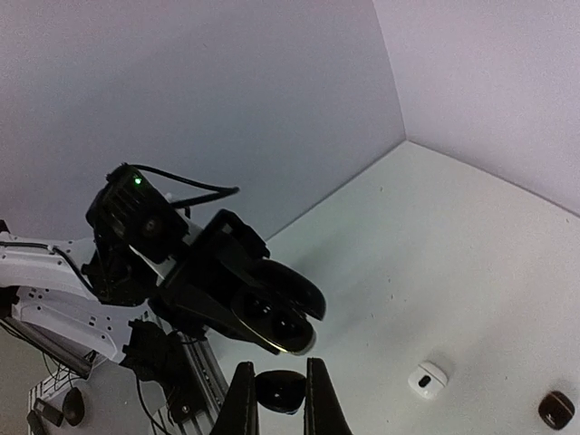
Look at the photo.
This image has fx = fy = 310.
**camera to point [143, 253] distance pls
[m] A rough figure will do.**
0.18 m

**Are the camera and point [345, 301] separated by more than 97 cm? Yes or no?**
no

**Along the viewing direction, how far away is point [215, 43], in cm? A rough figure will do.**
49 cm

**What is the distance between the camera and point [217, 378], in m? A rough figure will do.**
0.51 m

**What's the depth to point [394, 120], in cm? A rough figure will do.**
78 cm

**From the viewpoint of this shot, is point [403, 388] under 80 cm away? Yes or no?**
yes

